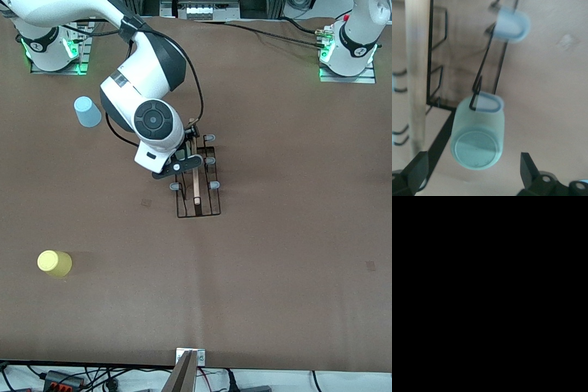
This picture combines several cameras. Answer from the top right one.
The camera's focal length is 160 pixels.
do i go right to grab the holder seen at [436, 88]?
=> no
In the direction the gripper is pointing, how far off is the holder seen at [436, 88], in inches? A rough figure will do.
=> About 6 in along the axis.
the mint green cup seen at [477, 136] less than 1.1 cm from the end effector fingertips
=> no
